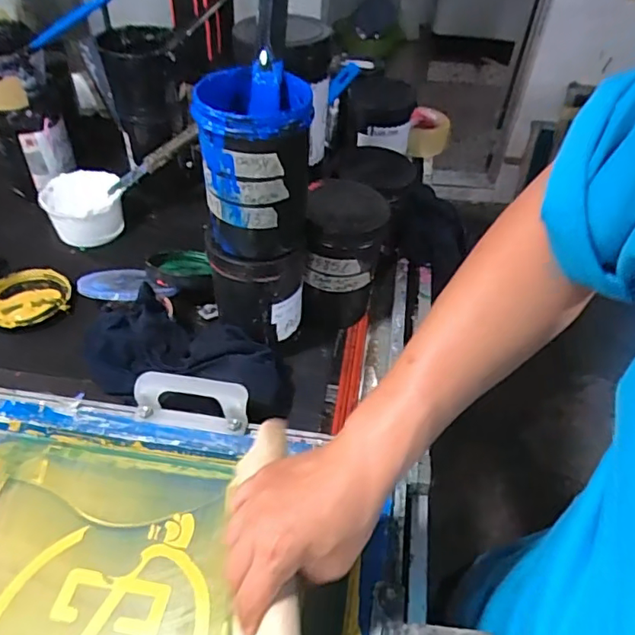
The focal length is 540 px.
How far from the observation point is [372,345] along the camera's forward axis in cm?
71.6

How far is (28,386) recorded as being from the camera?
642 mm

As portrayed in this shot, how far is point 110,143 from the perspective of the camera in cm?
104.5

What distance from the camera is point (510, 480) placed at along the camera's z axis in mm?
1421

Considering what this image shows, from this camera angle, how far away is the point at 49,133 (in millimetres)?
834

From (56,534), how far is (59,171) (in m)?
0.586

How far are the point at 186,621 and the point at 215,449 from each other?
15.3 centimetres

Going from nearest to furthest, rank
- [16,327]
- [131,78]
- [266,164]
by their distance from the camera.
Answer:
[266,164], [16,327], [131,78]

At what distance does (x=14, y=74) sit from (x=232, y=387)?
56.2cm

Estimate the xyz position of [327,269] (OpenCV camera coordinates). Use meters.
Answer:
(0.012, -0.057, 0.650)

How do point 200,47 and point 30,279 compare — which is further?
point 200,47

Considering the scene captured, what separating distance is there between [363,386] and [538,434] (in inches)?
35.68

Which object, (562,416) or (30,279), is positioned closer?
(30,279)

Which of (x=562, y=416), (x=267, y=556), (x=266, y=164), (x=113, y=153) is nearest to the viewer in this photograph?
(x=267, y=556)

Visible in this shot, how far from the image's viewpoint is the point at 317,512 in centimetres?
35.6

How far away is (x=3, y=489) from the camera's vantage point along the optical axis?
0.542 meters

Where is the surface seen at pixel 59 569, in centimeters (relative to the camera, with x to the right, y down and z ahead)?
(-23.3, 22.6, 49.0)

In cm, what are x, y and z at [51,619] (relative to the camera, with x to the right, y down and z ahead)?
(-22.4, 25.5, 45.9)

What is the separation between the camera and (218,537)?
1.656 ft

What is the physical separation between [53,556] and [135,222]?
0.532 m

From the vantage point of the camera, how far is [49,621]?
45.8 centimetres

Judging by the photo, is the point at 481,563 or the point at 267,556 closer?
the point at 267,556

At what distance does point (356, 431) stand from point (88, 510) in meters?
0.312
